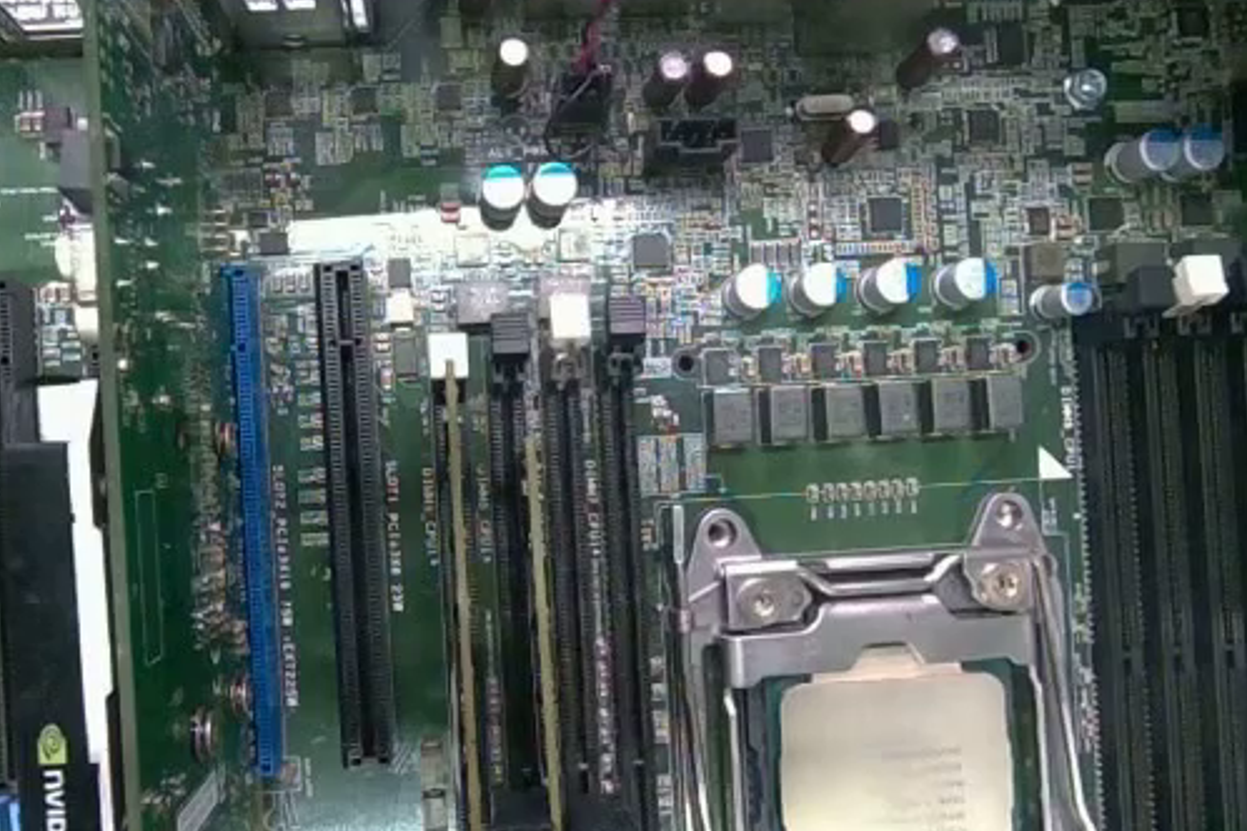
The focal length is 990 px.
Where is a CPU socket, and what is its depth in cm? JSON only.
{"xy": [890, 759], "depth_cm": 18.1}
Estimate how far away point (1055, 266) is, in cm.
18.9
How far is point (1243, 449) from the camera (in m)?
0.190
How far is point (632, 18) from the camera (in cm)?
18.6
